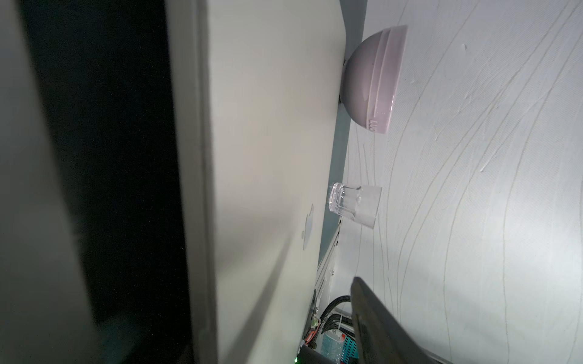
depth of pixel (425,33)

about 0.34 meters

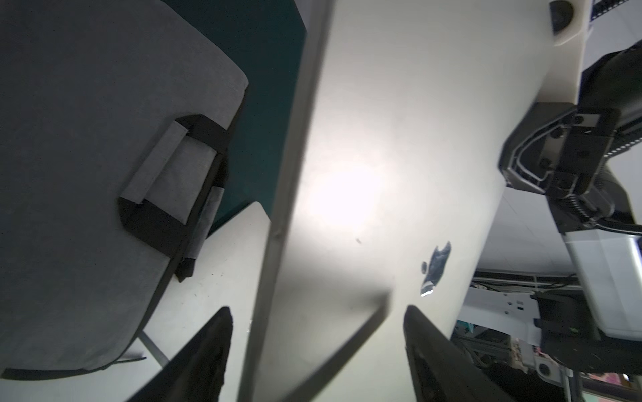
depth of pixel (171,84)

about 0.28 meters

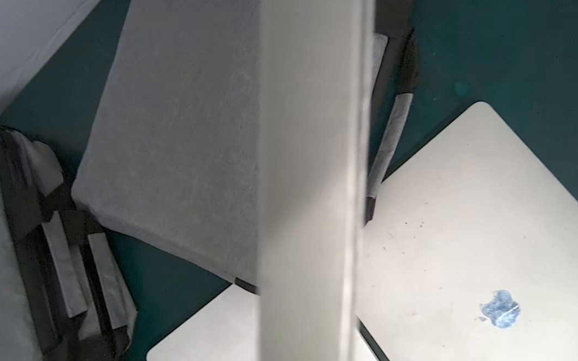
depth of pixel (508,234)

about 0.32 meters

